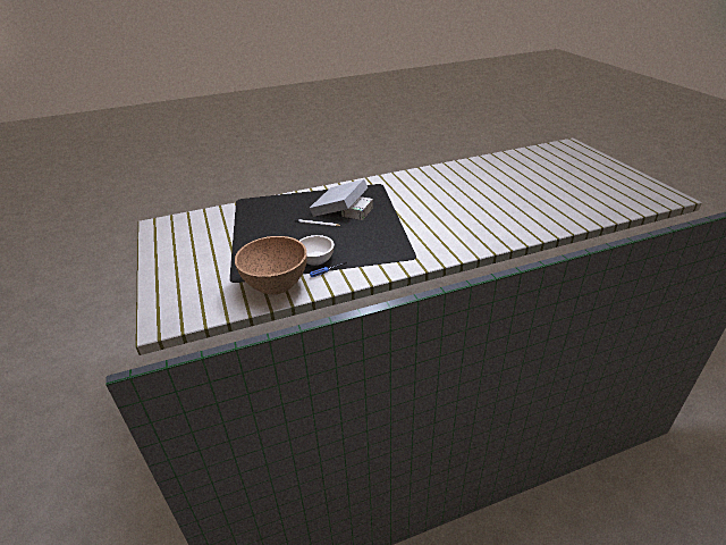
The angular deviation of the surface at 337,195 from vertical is 68 degrees.
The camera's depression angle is 36 degrees.
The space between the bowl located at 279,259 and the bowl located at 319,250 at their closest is 1.5 cm.
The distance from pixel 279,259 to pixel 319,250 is 11.8 cm.
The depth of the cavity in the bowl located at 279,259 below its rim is 7.9 cm.
